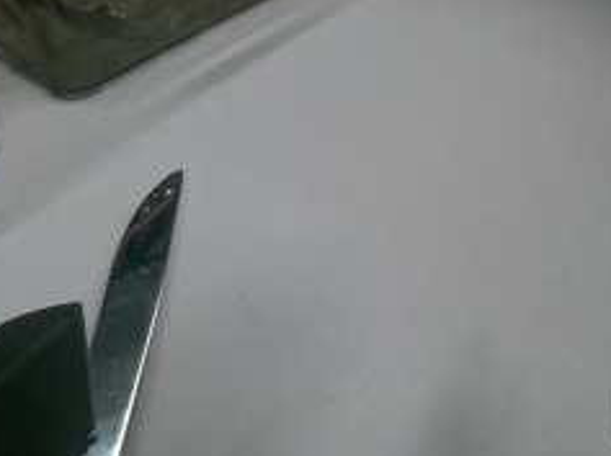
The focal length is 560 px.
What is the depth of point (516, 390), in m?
0.15
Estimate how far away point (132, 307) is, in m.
0.15
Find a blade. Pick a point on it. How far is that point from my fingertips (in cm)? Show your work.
Where the fingertips would meet: pixel (352, 323), depth ≈ 11.4 cm
Blade: pixel (132, 300), depth ≈ 15.2 cm
Forward = object depth - fingertip depth = 15.2 - 11.4 = 3.8 cm
Right of the fingertips ≈ -5.6 cm
Down from the fingertips ≈ -0.4 cm
Straight-line distance = sqrt(forward^2 + right^2 + down^2) = sqrt(3.8^2 + (-5.6)^2 + (-0.4)^2) = 6.8 cm
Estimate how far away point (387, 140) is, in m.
0.21
